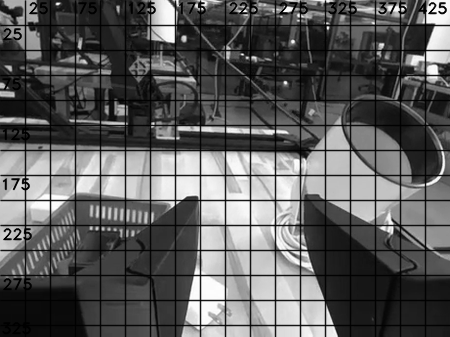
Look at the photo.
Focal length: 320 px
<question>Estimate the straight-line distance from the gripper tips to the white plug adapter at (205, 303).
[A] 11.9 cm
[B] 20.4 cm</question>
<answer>B</answer>
